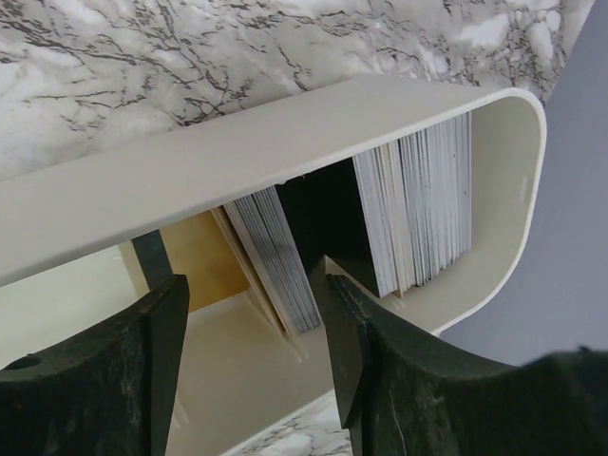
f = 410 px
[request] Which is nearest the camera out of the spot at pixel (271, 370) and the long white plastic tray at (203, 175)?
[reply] long white plastic tray at (203, 175)
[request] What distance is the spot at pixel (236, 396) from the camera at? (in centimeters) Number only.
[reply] 16.5
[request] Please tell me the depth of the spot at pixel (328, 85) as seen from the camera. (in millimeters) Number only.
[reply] 201
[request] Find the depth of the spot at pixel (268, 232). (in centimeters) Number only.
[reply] 16.2
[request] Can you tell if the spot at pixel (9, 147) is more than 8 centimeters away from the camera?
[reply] Yes.
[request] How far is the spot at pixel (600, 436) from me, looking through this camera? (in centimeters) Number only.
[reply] 3.2
